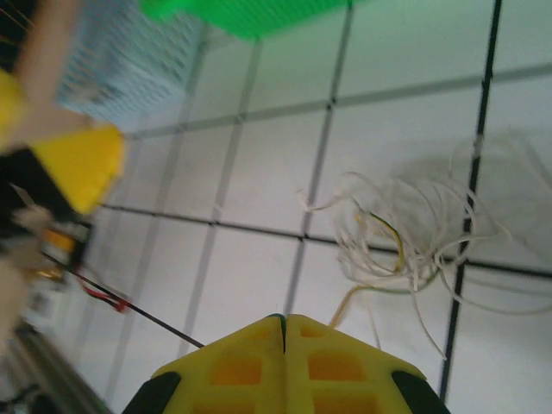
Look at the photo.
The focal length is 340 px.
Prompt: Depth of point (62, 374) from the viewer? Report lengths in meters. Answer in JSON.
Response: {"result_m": 0.422}

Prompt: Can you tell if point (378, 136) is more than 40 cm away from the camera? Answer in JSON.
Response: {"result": false}

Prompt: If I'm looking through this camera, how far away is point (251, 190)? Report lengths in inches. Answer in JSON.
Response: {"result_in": 11.1}

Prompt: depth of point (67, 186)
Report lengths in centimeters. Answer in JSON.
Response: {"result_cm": 23.0}

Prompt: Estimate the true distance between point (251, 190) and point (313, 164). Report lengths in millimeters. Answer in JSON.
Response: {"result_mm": 61}

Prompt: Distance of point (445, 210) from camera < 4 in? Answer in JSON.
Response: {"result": false}

